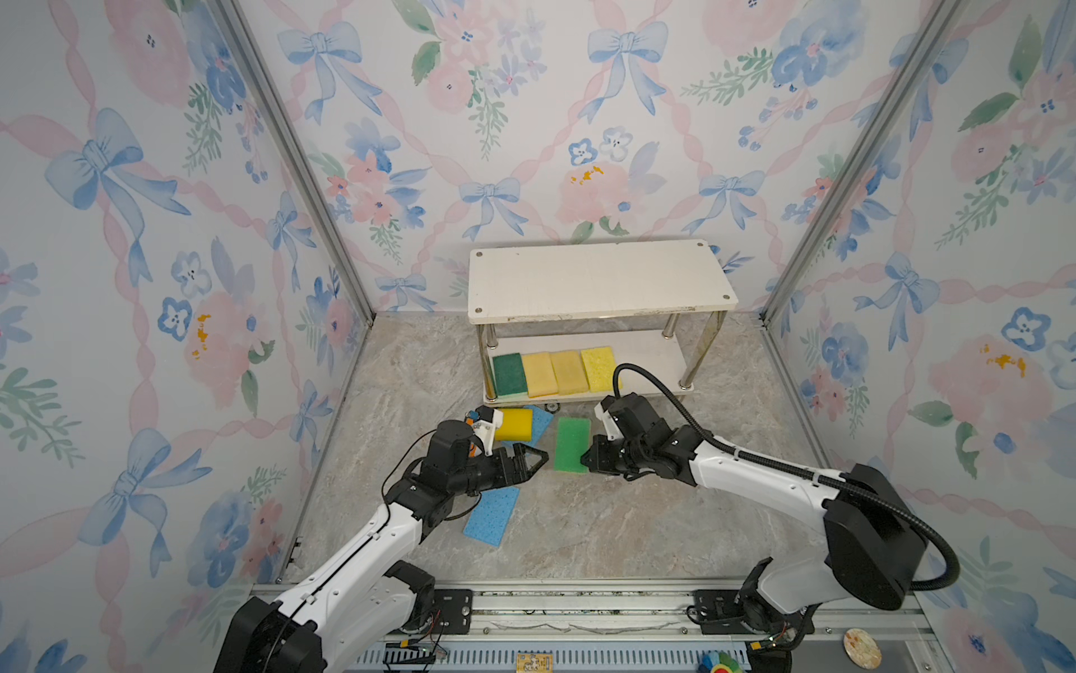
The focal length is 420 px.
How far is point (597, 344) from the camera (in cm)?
107.5
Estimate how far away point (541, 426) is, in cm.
98.3
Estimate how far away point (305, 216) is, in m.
0.962
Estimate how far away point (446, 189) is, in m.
0.975
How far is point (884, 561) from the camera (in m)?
0.430
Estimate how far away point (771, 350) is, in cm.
118.1
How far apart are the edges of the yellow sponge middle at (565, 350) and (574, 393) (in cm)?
12.0
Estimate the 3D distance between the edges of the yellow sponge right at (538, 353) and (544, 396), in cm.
11.3
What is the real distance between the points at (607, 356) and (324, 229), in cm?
74.9
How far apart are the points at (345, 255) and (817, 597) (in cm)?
118.0
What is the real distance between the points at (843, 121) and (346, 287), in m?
1.224
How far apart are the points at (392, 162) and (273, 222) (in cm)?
27.5
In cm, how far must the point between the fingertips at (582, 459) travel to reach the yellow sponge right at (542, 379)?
22.1
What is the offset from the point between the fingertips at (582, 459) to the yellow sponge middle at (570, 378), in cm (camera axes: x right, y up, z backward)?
-1.5, 15.8, -14.0
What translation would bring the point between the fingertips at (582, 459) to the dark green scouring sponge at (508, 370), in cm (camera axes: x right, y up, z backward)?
-16.3, 17.7, -15.0
